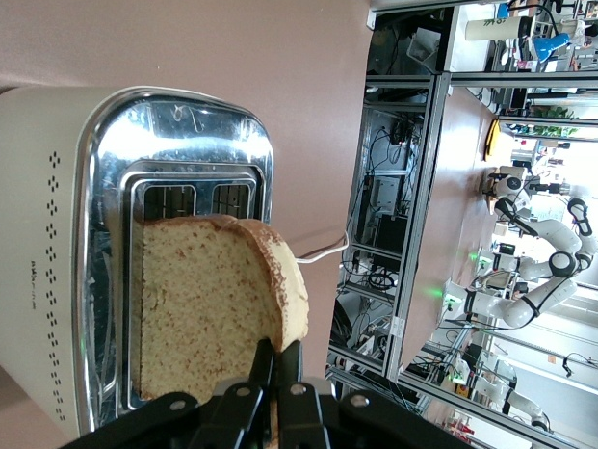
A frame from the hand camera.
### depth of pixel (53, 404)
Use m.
0.230 m.

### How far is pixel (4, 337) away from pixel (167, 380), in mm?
147 mm.

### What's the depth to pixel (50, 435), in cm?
37.0 cm.

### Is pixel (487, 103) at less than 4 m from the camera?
Yes.

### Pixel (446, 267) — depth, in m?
1.782 m.

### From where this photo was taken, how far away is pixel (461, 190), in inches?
67.2 in.

